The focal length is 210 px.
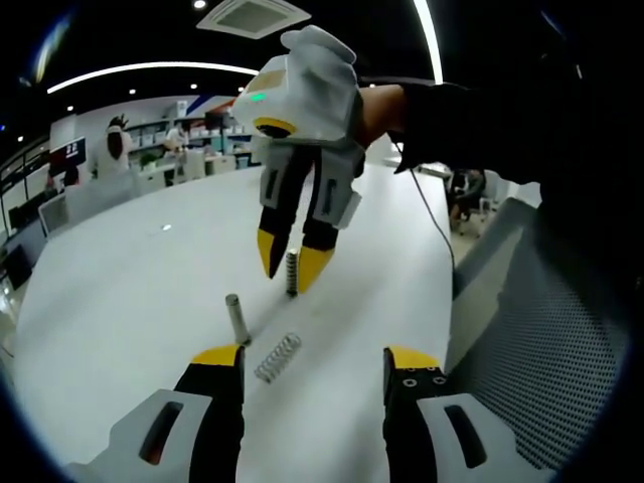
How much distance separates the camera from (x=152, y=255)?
1.000 ft

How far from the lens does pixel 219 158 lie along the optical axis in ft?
8.330

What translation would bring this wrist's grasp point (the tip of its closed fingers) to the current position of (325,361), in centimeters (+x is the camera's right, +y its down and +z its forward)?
(0.1, 4.3, 5.7)

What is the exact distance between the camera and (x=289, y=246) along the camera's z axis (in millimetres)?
360

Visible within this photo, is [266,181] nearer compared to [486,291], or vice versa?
[266,181]

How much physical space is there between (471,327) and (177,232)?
1.833 ft

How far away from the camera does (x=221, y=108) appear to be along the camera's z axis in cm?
361.0

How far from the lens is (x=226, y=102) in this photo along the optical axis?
142.79 inches

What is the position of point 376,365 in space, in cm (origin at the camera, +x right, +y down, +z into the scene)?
(5.1, 10.7, 16.8)

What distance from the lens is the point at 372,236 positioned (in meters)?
0.412

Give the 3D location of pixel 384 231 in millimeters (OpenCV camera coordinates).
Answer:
(136, -35, 435)

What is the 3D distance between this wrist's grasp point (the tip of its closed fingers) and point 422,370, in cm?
5.7

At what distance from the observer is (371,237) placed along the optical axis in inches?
15.94

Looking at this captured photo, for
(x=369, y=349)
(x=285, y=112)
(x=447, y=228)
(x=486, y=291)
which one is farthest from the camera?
(x=447, y=228)

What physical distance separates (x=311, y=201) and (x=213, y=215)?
412 mm

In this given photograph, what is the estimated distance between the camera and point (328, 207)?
0.158m

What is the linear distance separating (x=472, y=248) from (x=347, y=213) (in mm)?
279

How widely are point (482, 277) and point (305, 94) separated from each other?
12.94 inches

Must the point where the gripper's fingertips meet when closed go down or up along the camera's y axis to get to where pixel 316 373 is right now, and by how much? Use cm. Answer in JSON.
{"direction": "down", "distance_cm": 4.9}

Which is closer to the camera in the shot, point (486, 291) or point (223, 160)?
point (486, 291)

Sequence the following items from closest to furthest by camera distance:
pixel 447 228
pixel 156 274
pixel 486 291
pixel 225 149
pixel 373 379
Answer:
pixel 373 379, pixel 486 291, pixel 156 274, pixel 447 228, pixel 225 149

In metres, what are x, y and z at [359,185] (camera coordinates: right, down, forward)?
(0.166, -0.266, 0.862)

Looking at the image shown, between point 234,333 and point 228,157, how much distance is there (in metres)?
3.153

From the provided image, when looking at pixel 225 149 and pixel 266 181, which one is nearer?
pixel 266 181

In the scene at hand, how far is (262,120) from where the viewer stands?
104 mm

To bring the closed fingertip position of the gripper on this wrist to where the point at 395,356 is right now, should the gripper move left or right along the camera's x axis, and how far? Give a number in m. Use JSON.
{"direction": "right", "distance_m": 0.035}

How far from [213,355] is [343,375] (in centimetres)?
11.7
